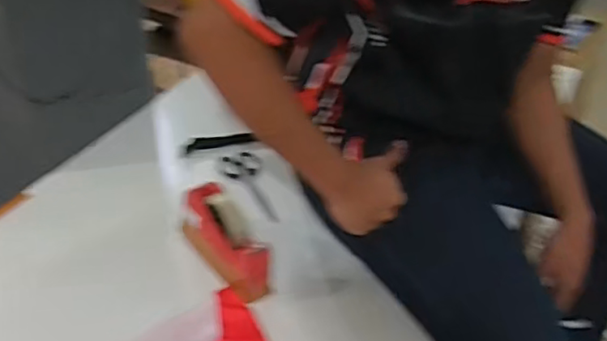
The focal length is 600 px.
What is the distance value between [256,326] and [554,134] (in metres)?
0.566

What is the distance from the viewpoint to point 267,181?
1132 millimetres

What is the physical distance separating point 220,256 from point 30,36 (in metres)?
0.484

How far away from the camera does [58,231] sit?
103.0 cm

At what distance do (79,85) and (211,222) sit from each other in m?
0.414

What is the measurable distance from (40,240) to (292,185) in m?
0.465

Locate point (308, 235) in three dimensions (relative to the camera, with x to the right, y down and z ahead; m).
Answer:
(0.006, 0.108, 0.991)

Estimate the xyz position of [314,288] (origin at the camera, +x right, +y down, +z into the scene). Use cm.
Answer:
(1.5, 18.3, 91.7)

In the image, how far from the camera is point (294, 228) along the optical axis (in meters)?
1.008

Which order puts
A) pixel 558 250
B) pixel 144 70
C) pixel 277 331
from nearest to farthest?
pixel 277 331
pixel 558 250
pixel 144 70

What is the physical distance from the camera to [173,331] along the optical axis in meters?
0.822

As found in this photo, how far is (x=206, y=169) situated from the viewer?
1.151 meters

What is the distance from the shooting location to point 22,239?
3.286 feet

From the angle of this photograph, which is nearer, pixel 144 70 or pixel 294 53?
pixel 294 53

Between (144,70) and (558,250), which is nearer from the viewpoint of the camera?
(558,250)

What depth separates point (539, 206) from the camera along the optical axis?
3.276 feet

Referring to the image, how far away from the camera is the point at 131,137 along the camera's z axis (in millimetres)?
1165

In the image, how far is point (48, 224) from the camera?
103.0 cm

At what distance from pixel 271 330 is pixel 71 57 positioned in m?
0.608

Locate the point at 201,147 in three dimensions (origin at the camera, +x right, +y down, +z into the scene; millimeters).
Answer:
(-207, -47, 1186)

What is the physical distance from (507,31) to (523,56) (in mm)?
71

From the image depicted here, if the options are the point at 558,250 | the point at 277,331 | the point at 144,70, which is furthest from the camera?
the point at 144,70
